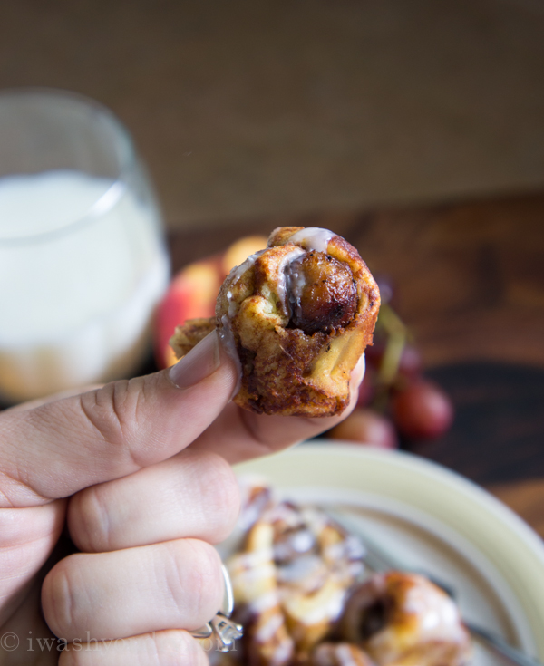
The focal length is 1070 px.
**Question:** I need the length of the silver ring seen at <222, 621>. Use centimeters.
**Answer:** 1.9

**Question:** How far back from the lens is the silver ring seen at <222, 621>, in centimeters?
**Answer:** 23.6

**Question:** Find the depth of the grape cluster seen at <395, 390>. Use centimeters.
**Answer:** 34.8

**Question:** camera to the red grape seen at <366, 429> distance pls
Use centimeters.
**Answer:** 33.3

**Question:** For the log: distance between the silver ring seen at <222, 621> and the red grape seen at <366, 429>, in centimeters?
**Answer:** 11.1

